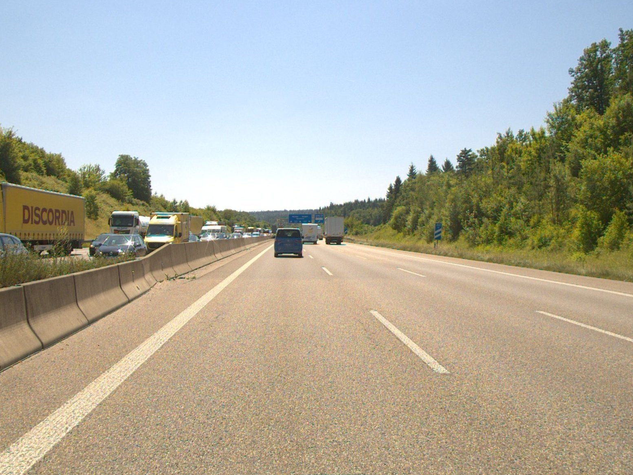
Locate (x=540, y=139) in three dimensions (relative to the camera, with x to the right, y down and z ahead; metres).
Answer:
(19.44, -8.08, 57.62)

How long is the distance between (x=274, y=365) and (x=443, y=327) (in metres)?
4.14

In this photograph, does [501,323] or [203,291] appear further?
[203,291]

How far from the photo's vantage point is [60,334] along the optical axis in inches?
362

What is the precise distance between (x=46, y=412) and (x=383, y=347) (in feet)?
15.2

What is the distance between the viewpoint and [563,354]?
8.63 metres

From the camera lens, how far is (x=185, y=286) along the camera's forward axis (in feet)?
61.0

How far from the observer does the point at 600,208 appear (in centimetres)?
3785

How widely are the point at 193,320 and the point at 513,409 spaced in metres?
6.76

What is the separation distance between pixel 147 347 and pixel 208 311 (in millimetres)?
3868

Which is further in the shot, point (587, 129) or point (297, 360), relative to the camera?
point (587, 129)

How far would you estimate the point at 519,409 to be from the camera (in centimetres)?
597

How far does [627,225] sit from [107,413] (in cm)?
3561

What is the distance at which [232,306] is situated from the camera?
13719 mm

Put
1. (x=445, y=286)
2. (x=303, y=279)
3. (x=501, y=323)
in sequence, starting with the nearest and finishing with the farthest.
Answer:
(x=501, y=323) < (x=445, y=286) < (x=303, y=279)

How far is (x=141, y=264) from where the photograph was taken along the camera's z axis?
1710 cm

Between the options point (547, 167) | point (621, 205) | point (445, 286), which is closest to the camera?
point (445, 286)

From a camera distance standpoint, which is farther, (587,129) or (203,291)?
(587,129)

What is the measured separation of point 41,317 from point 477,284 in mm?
13983

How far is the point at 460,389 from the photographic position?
6.61m

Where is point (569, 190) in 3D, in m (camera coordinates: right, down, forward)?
(18.25, -3.20, 47.92)

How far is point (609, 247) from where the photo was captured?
34.0 meters

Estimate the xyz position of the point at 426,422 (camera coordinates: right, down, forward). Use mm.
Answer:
(891, 1434, 5397)
